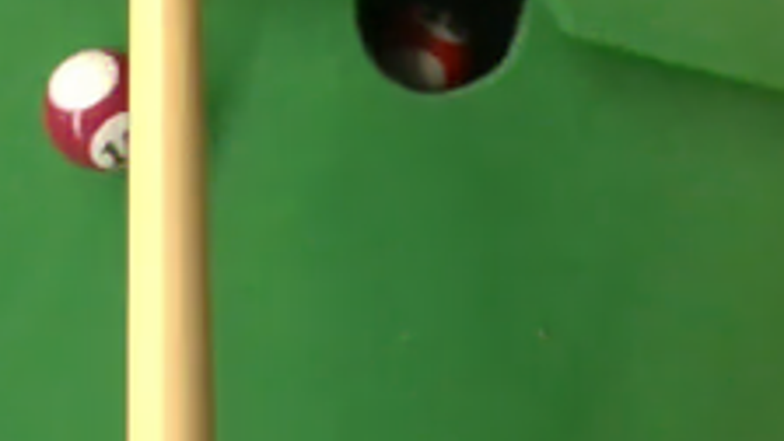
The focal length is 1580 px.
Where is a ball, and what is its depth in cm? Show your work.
Pixel: (85, 113)
Opposite edges: (87, 50), (87, 166)
Span in pixels = 166 - 50 = 116 px
Physical span ≈ 2.3 cm
Depth = focal length · physical span / span in pixels = 1580 · 2.3 / 116 = 31.3 cm
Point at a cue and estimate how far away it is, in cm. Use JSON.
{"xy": [169, 295], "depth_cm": 18.2}
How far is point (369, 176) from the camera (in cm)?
33.3
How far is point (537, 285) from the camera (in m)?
0.334
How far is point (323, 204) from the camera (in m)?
0.334
